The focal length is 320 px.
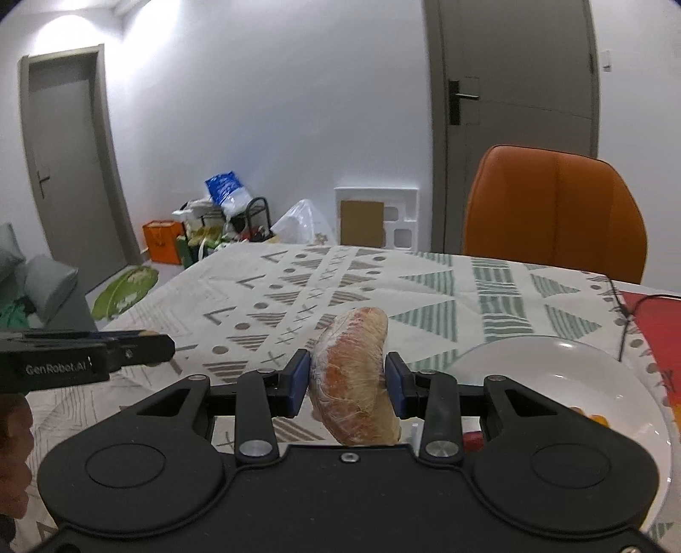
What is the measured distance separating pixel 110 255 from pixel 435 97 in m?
2.732

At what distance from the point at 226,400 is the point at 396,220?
168.9 centimetres

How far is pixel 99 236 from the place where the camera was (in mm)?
2043

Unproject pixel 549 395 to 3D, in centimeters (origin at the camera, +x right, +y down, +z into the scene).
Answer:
(16.9, 9.7, 21.8)

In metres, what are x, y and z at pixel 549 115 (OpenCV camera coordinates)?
(0.986, -0.815, 1.183)

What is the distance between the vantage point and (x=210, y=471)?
46 mm

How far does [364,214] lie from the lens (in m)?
1.715

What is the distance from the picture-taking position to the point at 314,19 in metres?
1.284

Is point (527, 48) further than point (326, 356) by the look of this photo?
Yes

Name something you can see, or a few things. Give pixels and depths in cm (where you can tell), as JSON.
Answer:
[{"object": "black cable", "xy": [625, 310]}, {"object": "rack", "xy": [230, 222], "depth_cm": 192.8}, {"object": "white plate", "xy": [566, 383], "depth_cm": 21.6}, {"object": "red mat", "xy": [656, 314]}, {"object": "orange chair", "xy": [553, 218], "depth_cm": 61.5}]

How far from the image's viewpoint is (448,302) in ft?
1.188

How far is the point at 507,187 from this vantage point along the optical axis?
1.956 feet

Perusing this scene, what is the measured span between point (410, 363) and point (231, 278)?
312 mm

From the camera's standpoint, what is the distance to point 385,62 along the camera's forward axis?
4.342 ft

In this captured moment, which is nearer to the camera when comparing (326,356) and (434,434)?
(434,434)

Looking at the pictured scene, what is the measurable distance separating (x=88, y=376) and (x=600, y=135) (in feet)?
6.136

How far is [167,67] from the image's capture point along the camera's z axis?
163.2 centimetres

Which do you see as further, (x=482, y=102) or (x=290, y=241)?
(x=290, y=241)
